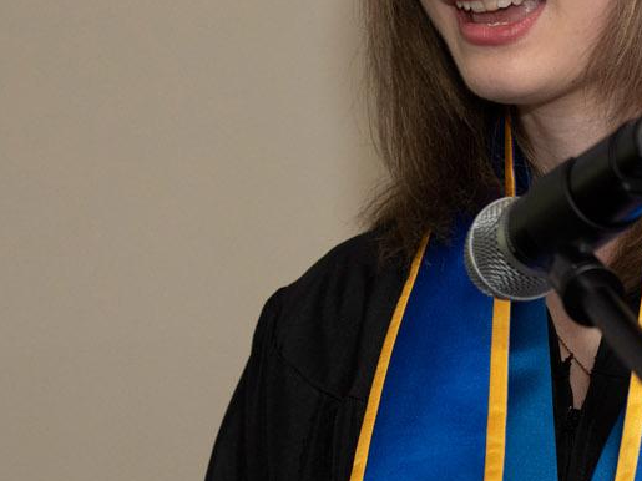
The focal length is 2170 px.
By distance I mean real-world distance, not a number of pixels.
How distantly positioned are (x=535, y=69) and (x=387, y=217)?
1.18ft

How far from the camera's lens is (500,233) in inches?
53.7

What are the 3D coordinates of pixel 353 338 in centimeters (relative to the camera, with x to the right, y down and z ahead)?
(3, 10, 214)

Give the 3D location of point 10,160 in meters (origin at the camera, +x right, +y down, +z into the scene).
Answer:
(-0.47, -0.12, 3.29)

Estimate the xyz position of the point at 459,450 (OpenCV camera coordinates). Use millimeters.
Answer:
(124, 190, 1989)

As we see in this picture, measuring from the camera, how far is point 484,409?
1.99 m

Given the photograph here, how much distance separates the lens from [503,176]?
213 centimetres

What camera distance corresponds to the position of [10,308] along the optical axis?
3.26 m

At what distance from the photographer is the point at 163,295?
317cm

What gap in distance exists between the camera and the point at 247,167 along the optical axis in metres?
3.16

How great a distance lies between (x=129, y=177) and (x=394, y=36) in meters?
1.12

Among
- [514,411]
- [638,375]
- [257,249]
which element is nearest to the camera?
[638,375]

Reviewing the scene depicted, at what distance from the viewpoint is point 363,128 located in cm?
311

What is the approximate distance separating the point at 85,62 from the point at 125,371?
1.57 feet

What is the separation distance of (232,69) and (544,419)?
1343mm

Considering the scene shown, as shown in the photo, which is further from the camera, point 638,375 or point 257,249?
point 257,249

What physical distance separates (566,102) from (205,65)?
1.31 metres

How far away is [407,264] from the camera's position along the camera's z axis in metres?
2.15

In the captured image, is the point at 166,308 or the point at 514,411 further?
the point at 166,308

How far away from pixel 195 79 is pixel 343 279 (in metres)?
1.06

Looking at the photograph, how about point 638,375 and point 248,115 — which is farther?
point 248,115

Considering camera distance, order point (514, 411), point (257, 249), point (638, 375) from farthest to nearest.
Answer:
point (257, 249), point (514, 411), point (638, 375)

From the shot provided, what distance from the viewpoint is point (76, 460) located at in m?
3.19
